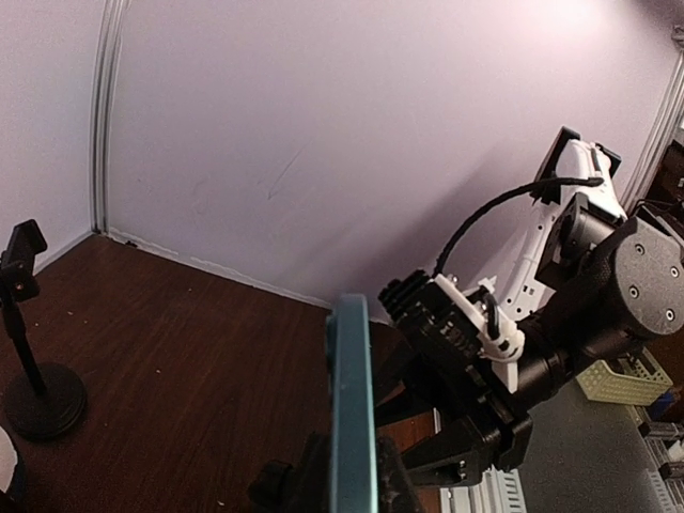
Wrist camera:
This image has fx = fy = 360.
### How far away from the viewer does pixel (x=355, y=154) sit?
57.8 cm from the camera.

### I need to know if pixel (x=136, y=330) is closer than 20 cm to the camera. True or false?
false

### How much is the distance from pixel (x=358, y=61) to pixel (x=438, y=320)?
approx 50.1 cm

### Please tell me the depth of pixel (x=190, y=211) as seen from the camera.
Depth: 65.3 cm.

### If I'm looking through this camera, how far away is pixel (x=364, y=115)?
Roughly 54.6 cm from the viewpoint.

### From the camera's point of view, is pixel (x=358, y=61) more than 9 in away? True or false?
true

